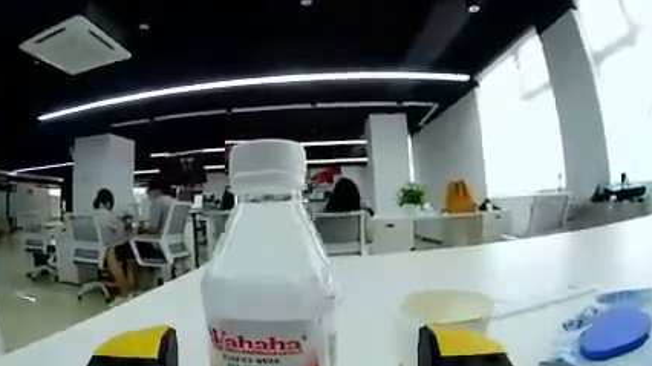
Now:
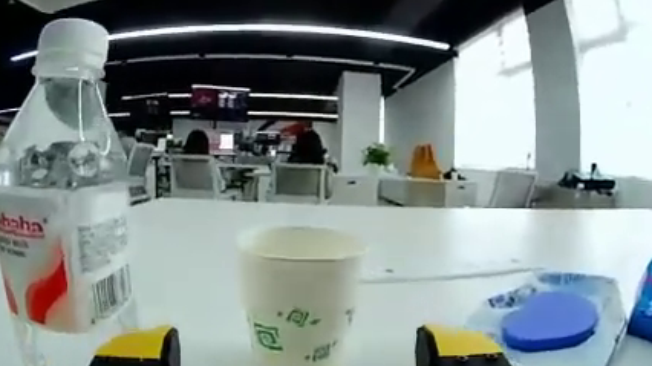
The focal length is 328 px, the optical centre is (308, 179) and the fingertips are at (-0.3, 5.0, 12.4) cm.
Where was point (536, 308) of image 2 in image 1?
[601, 325]
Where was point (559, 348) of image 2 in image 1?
[624, 353]
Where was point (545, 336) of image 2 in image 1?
[612, 345]
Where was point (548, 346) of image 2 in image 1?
[616, 353]
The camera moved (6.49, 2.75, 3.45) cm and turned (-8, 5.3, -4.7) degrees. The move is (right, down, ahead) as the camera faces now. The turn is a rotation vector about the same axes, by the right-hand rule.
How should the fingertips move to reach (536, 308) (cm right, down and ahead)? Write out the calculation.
Match in image 1: (601, 325)
Lens distortion: too large to triangulate
Depth ≈ 19.6 cm
Right of the camera ≈ 17.9 cm
Down from the camera ≈ 10.1 cm
Offset = (right, down, depth) − fingertips = (17.9, 10.1, 19.6) − (-0.3, 5.0, 12.4) = (18.2, 5.1, 7.2) cm
Is that point where the fingertips would close? no
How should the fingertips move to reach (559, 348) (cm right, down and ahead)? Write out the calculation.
Match in image 1: (624, 353)
Lens distortion: too large to triangulate
Depth ≈ 14.1 cm
Right of the camera ≈ 16.0 cm
Down from the camera ≈ 10.8 cm
Offset = (right, down, depth) − fingertips = (16.0, 10.8, 14.1) − (-0.3, 5.0, 12.4) = (16.3, 5.8, 1.7) cm
Is that point where the fingertips would close? no
